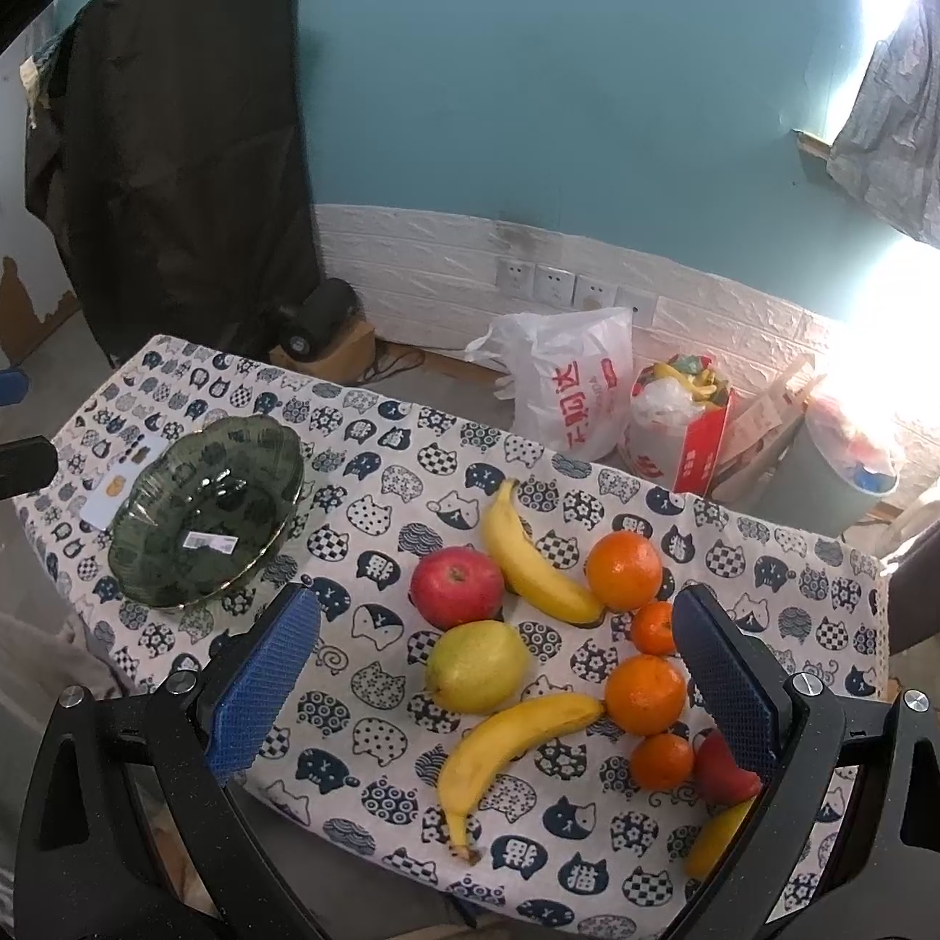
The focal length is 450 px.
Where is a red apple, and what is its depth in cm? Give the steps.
Position in the image: (458, 586)
Edge pixels: (410, 597), (502, 575)
Apparent span = √((502 − 410)² + (597 − 575)²) = 95 px
Physical span ≈ 7.3 cm
Depth = focal length × physical span ÷ apparent span = 450 × 7.3 ÷ 95 = 34.6 cm
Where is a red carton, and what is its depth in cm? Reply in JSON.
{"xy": [697, 441], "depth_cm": 72.1}
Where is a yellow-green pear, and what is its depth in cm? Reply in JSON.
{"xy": [476, 665], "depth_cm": 28.1}
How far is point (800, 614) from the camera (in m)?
0.352
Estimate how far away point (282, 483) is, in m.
0.445
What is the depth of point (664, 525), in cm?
41.0
